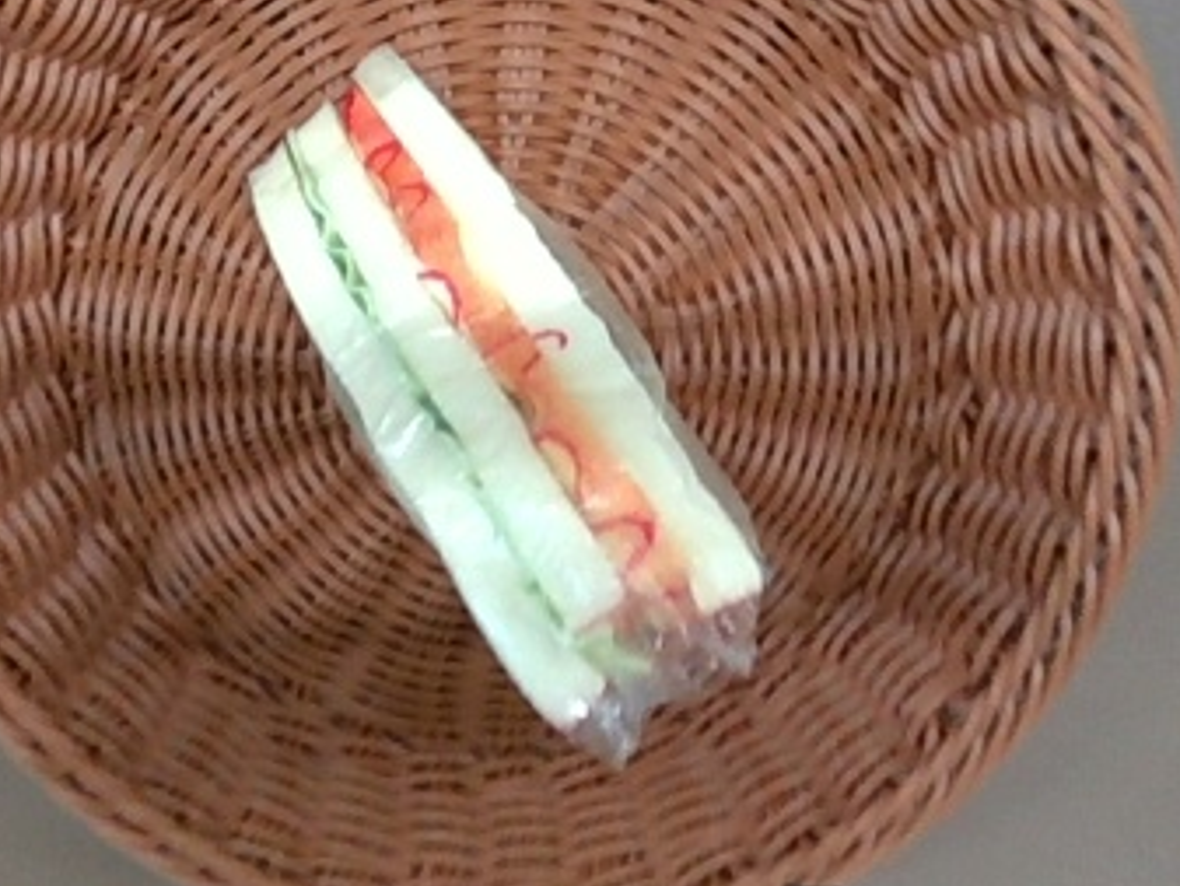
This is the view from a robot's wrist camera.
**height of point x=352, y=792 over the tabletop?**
0.9 inches

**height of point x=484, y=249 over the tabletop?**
2.9 inches

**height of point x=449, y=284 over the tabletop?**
3.0 inches

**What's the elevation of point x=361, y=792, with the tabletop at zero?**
0.9 inches

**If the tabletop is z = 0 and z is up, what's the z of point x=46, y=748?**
2.1 inches

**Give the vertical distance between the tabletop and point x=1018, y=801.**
0.0 inches

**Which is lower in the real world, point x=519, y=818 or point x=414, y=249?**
Point x=519, y=818

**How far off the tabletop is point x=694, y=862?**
1.6 inches

